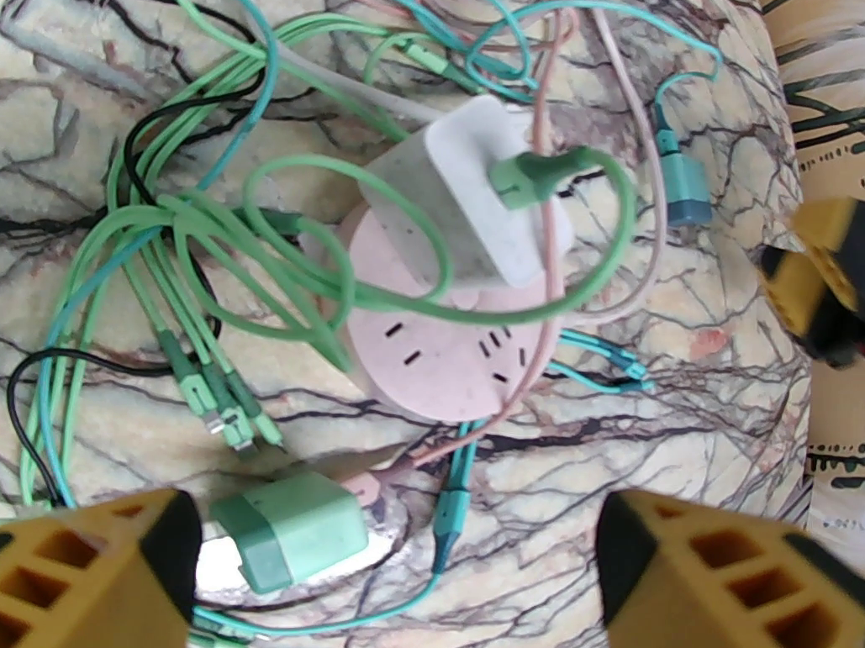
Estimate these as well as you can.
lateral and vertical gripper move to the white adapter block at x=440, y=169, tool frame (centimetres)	right by 1.9 / up by 3.3
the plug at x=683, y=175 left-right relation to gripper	right
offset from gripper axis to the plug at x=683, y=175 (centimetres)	right by 19.9 / down by 2.6
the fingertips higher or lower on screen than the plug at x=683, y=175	lower
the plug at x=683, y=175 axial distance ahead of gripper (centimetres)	24.6
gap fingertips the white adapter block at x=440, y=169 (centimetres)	9.0
